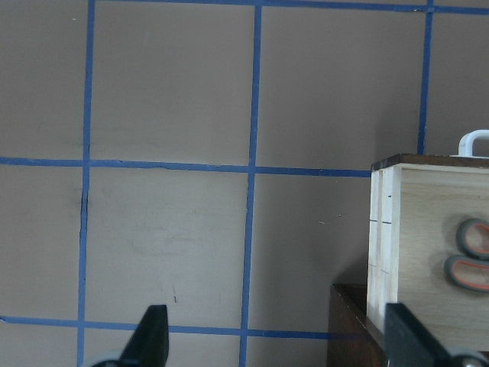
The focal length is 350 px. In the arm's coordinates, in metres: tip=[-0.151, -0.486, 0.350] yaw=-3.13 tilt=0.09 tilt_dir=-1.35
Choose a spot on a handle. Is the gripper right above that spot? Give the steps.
Handle: pixel (466, 145)
Spot straight below the gripper: (259, 218)
Error right in the image ≈ 0.211 m
Error up in the image ≈ 0.093 m
Image right, in the arm's axes = (cos(yaw), sin(yaw)) = (cos(-3.13), sin(-3.13)) = (-1.000, -0.012)
Image up, in the arm's axes = (-sin(yaw), cos(yaw)) = (0.012, -1.000)
Move = error right × image right + error up × image up = 0.211 × (-1.000, -0.012) + 0.093 × (0.012, -1.000) = (-0.210, -0.096) m
New position = tip + move = (-0.151, -0.486) + (-0.210, -0.096) = (-0.361, -0.582) m
Length of the move = √((-0.210)² + (-0.096)²) = 0.231 m
Lined up (within 0.02 m)? 0.231 ≥ 0.02, so no
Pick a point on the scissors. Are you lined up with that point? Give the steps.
Scissors: pixel (467, 271)
Spot straight below the gripper: (259, 218)
Error right in the image ≈ 0.227 m
Error up in the image ≈ -0.044 m
Image right, in the arm's axes = (cos(yaw), sin(yaw)) = (cos(-3.13), sin(-3.13)) = (-1.000, -0.012)
Image up, in the arm's axes = (-sin(yaw), cos(yaw)) = (0.012, -1.000)
Move = error right × image right + error up × image up = 0.227 × (-1.000, -0.012) + (-0.044) × (0.012, -1.000) = (-0.228, 0.041) m
New position = tip + move = (-0.151, -0.486) + (-0.228, 0.041) = (-0.379, -0.445) m
Length of the move = √((-0.228)² + 0.041²) = 0.232 m
Lined up (within 0.02 m)? 0.232 ≥ 0.02, so no
